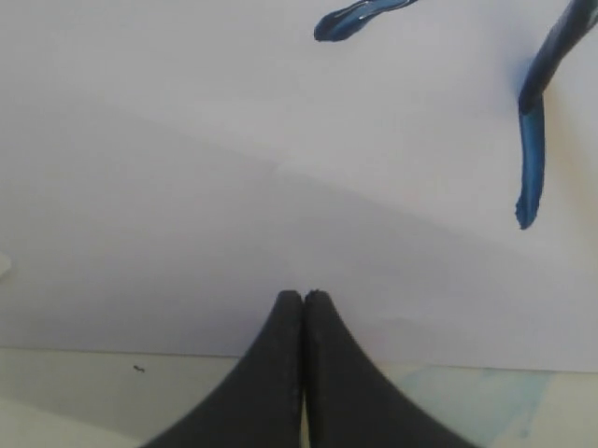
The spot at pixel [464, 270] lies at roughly 0.149 m from the camera.
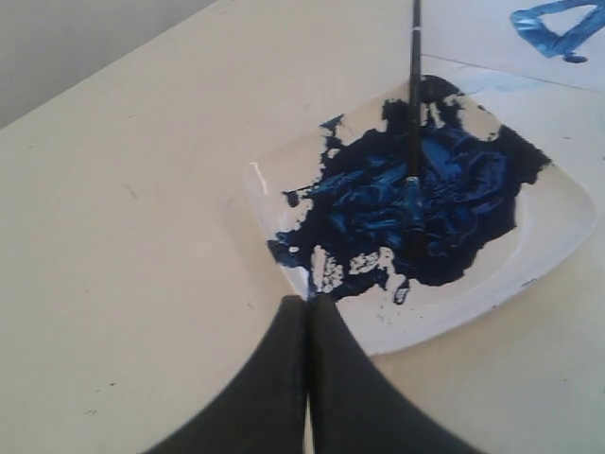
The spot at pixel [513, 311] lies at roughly 0.337 m from the camera.
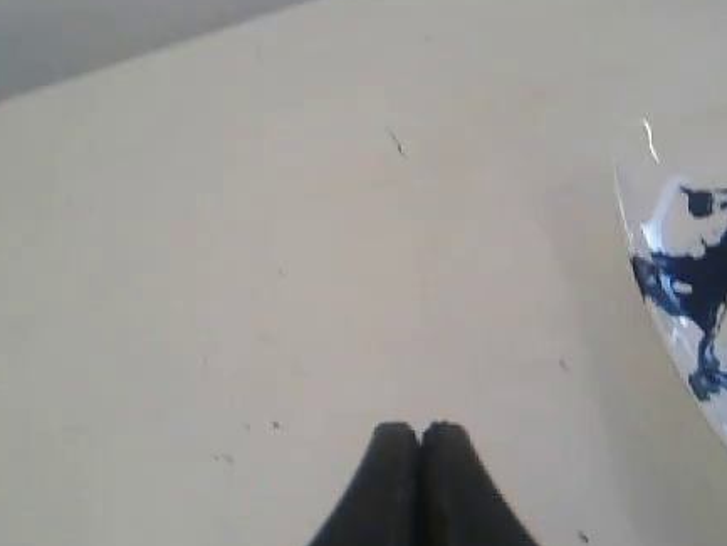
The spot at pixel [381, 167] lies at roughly 0.476 m from the camera.
